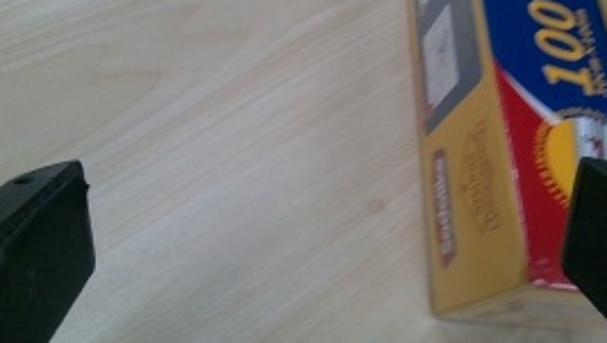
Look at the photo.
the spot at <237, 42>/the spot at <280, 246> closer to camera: spot at <280, 246>
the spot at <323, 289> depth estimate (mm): 164
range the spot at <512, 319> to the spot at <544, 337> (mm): 27
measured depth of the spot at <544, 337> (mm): 178
